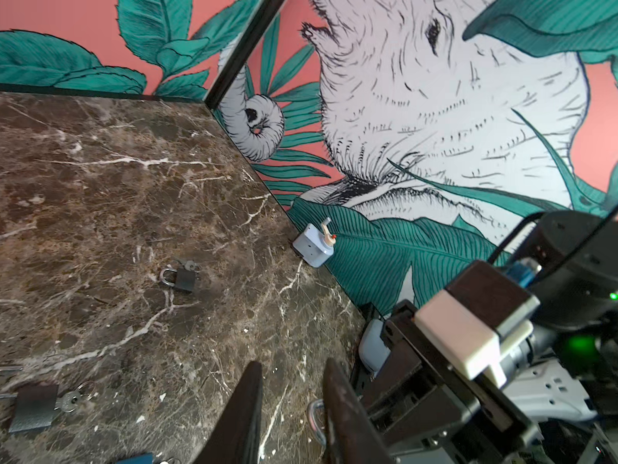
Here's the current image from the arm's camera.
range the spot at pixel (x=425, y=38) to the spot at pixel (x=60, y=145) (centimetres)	67.5
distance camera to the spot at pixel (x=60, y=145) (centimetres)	35.1
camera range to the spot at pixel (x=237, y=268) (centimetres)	48.4
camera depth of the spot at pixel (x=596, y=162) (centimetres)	51.4
